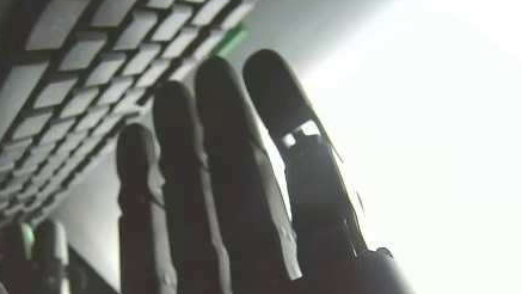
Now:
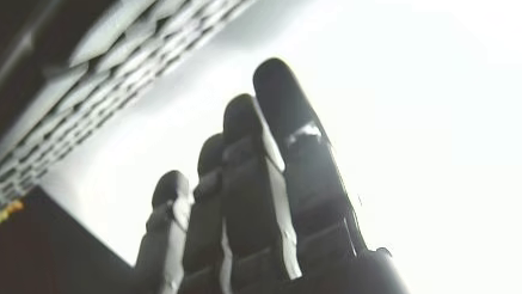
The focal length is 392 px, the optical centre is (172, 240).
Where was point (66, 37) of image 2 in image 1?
[21, 28]
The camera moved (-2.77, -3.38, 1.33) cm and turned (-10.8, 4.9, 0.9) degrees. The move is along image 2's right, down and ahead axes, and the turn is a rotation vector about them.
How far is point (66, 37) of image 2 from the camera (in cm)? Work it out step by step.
Same point in image 1: (21, 28)
Lens distortion: small
Corrected for the turn = (21, 28) rotated by (10.8, -4.9, -0.9) degrees = (-48, -89)
Parallax in y = -89 - 37 = -126 px
Pixels from centre = -89 - 240 = -329 px
Depth = (focal length * move down - pixels from centre * move ahead) / parallax = (392 * (-3.38) - (-329) * 1.33) / (-126) = (-1324.96 - (-437.57)) / (-126) = -887.39 / (-126) = 7.0 cm
